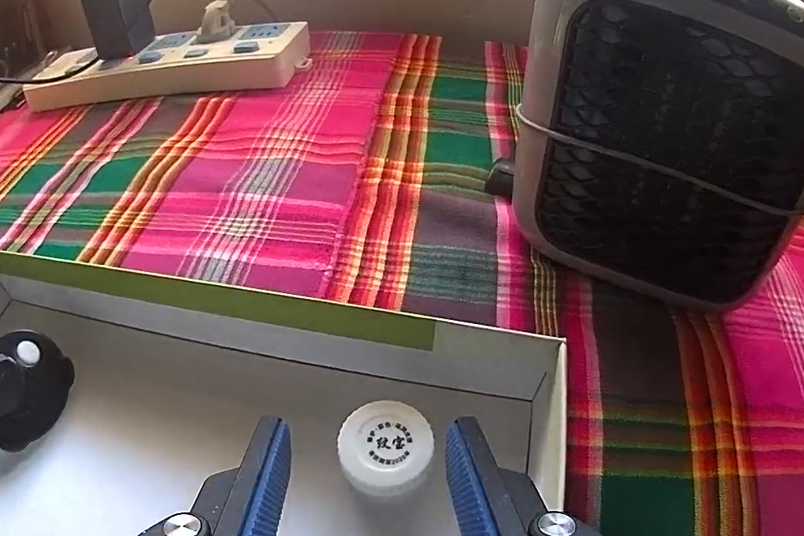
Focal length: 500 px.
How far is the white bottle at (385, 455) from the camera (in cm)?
14.0
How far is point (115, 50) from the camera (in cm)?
32.9
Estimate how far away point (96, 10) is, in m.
0.301
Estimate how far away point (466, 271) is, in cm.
20.0
